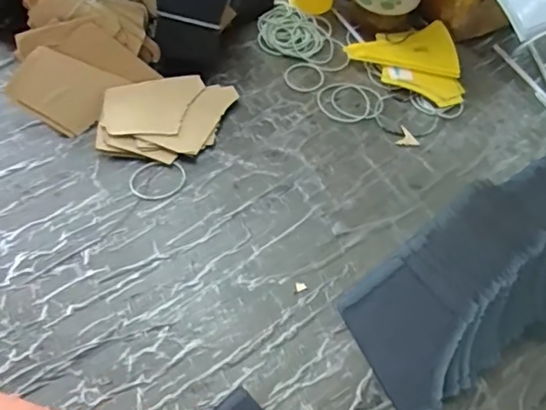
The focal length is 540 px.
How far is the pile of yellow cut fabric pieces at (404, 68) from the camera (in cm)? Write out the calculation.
Endpoints: (348, 58), (459, 58)
True span ~ 12.4 cm
Span in the image = 459 - 348 = 111 px
Depth = focal length * true span / span in the image = 540 * 12.4 / 111 = 60.3 cm
